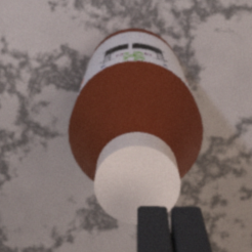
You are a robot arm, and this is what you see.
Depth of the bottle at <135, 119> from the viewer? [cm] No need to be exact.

Roughly 19 cm from the viewpoint.

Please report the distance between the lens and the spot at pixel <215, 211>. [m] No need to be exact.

Looks like 0.36 m.

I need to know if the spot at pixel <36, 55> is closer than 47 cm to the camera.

Yes

